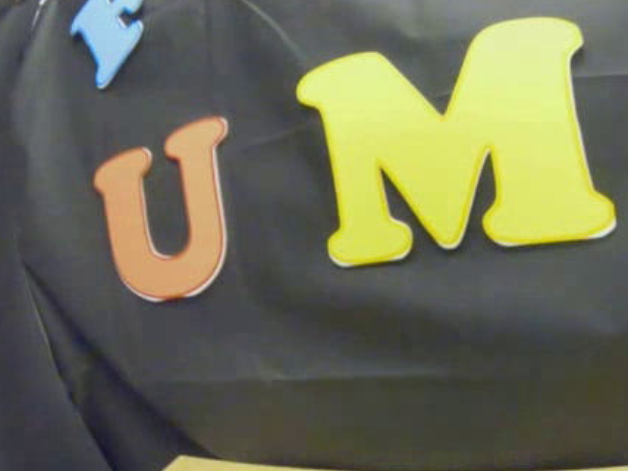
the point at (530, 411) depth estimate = 515 millimetres.
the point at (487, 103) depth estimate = 507 millimetres.
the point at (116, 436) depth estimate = 909 millimetres.
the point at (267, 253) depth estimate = 664 millimetres.
